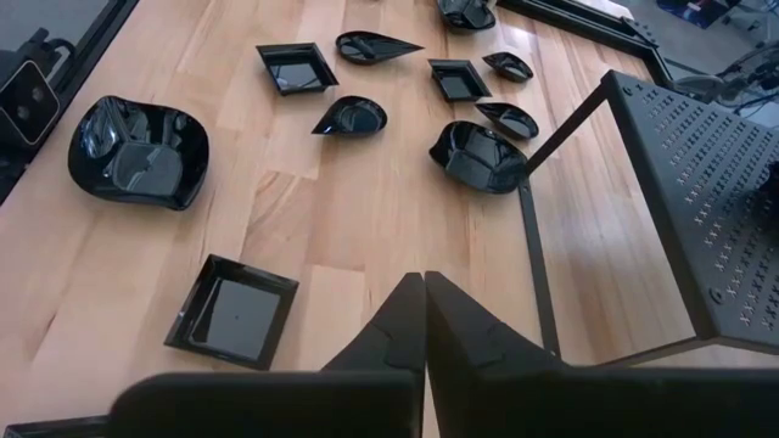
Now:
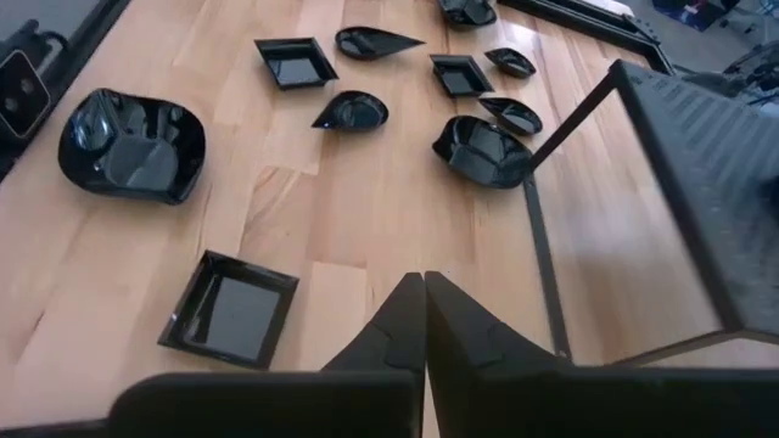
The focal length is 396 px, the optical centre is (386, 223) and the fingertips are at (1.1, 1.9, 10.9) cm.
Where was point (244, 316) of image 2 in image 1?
[244, 318]
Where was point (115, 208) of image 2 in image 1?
[121, 213]
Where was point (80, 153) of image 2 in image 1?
[90, 162]
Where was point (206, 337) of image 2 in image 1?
[206, 338]
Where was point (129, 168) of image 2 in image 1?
[134, 173]
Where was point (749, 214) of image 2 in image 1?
[731, 224]
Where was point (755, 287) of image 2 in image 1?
[732, 296]
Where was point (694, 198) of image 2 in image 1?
[677, 209]
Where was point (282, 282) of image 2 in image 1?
[282, 285]
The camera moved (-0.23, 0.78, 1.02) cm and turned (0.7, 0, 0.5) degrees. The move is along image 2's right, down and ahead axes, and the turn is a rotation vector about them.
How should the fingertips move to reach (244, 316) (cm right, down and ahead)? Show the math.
Match in image 1: (244, 318)
Lens distortion: small
Without the rotation = (244, 318) rotated by (-0.7, 0, -0.5) degrees = (244, 324)
Shift in y = 324 - 316 = 8 px, too small to triangulate
Estimated depth ≈ 24.6 cm
Right of the camera = (x - centre x) × depth / focal length = (244 - 386) × 24.6 / 396 = -8.8 cm
Down from the camera = (y - centre y) × depth / focal length = (316 - 223) × 24.6 / 396 = 5.8 cm
From the fingertips = (right, down, depth) - fingertips = (-8.8, 5.8, 24.6) - (1.1, 1.9, 10.9) = (-9.9, 3.9, 13.7) cm
Is that point where the fingertips would close? no
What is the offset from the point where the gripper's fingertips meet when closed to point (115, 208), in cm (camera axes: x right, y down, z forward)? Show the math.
Match in image 1: (121, 213)
Lens distortion: small
Without the rotation = (121, 213) rotated by (-0.7, 0, -0.5) degrees = (121, 220)
Shift in y = 220 - 208 = 12 px
Pixels from centre = 220 - 223 = -3 px
Depth = (focal length × move down - pixels from centre × move ahead) / shift = (396 × 0.78 - (-3) × 1.02) / 12 = (308.88 - (-3.06)) / 12 = 311.94 / 12 = 26.0 cm
Right of the camera ≈ -18.0 cm
Down from the camera ≈ -1.0 cm
From the fingertips = (right, down, depth) - fingertips = (-18.0, -1.0, 26.0) - (1.1, 1.9, 10.9) = (-19.1, -2.9, 15.1) cm
Is that point where the fingertips would close? no
